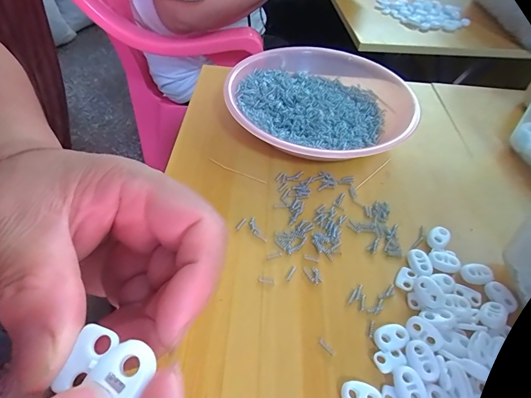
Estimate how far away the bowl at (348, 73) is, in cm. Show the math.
Edges: (224, 102), (418, 102)
Actual size ≈ 20.4 cm
Size in the image = 418 − 224 = 194 px
Focal length ≈ 330 px
Distance = focal length × actual size / size in the image = 330 × 20.4 / 194 = 34.7 cm
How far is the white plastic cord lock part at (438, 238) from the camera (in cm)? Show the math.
Edges: (426, 238), (450, 238)
Actual size ≈ 1.9 cm
Size in the image = 450 − 426 = 24 px
Distance = focal length × actual size / size in the image = 330 × 1.9 / 24 = 26.1 cm
